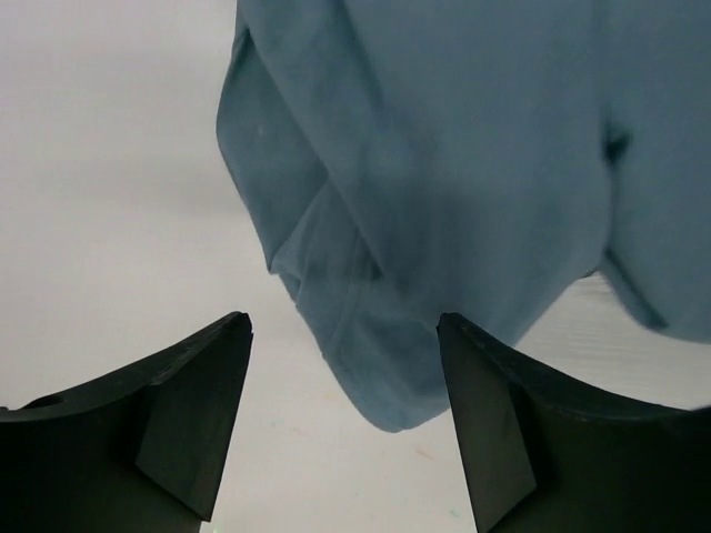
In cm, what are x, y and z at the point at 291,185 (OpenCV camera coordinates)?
(-3.2, -4.1, 20.6)

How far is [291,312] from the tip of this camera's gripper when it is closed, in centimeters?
10.7

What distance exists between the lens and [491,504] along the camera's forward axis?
90mm

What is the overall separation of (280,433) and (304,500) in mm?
63

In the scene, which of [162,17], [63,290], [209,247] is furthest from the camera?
[63,290]

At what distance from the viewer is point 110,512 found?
71 millimetres

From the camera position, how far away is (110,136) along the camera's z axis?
8.99 inches

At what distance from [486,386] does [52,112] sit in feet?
0.849

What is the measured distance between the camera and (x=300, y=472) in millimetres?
302

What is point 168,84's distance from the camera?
212 mm

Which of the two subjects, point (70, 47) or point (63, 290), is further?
point (63, 290)

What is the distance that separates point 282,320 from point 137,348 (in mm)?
109

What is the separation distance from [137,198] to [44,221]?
6.9 centimetres

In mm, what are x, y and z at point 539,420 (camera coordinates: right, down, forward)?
(28, 22, 66)

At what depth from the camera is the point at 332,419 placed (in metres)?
0.277

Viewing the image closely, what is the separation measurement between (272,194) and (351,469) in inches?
7.55

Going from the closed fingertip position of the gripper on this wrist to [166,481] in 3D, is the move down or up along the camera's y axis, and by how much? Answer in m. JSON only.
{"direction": "down", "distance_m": 0.026}

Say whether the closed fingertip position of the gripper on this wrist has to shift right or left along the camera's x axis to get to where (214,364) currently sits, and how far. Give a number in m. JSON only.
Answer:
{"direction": "left", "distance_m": 0.032}

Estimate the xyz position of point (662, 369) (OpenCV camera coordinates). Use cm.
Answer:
(15.6, 4.9, 22.0)

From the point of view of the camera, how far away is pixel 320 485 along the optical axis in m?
0.304

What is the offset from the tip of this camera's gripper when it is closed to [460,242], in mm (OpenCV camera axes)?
(46, -28, 20)

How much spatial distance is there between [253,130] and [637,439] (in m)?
0.196

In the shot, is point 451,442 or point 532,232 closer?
point 532,232

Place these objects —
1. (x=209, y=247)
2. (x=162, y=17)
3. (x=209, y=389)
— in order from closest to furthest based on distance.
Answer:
(x=209, y=389)
(x=162, y=17)
(x=209, y=247)

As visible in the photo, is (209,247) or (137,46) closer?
(137,46)

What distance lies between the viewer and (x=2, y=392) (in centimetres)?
33.1

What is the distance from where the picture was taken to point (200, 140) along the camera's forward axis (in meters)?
0.220
